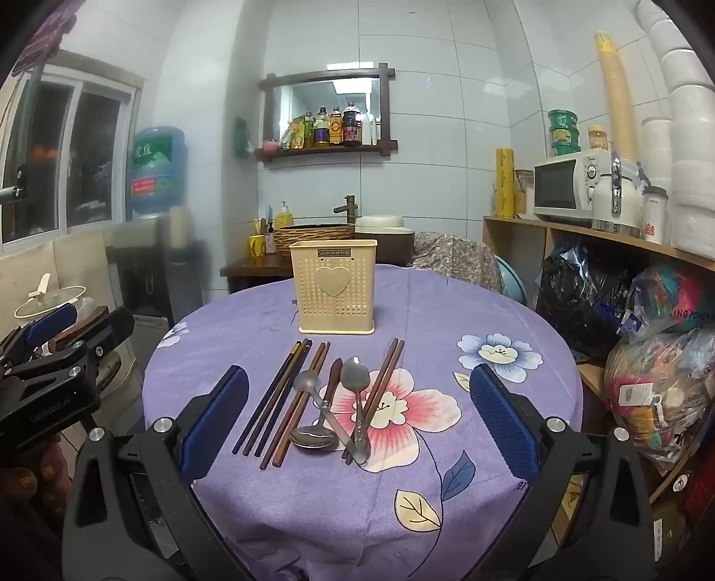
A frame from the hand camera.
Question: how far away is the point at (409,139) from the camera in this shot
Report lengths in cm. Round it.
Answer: 132 cm

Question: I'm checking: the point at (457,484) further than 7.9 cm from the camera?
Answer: yes

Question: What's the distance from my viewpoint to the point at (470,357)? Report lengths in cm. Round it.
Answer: 38 cm

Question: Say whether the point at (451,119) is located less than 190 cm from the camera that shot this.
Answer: yes

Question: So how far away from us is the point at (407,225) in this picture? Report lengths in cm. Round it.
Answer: 145 cm

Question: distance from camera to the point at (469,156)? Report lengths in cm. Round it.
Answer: 132 cm

